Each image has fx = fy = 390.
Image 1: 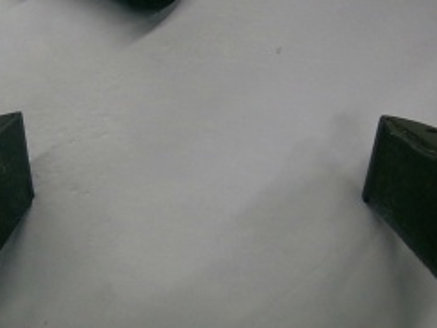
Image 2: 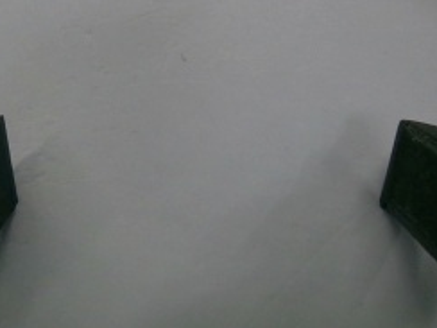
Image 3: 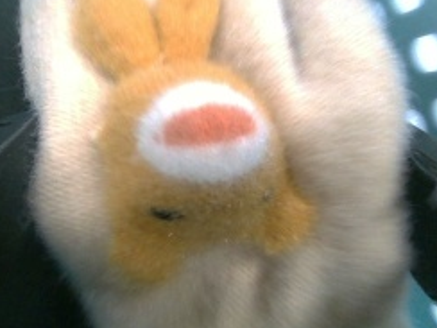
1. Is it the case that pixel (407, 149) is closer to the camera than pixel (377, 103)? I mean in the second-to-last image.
Yes.
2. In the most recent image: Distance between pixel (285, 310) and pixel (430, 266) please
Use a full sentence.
The direct distance between pixel (285, 310) and pixel (430, 266) works out to 1.2 inches.
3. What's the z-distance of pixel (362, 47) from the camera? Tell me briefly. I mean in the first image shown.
The photo places pixel (362, 47) at a depth of 5.0 inches.
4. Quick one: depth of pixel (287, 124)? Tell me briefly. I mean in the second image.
The z-distance from the camera to pixel (287, 124) is 4.3 inches.
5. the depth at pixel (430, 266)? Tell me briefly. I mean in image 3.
Pixel (430, 266) lies at roughly 3.3 inches from the camera.
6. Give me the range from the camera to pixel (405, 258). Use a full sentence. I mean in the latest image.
As far as I can tell, pixel (405, 258) is 3.4 inches from the camera.
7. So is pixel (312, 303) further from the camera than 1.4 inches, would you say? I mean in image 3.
Yes.
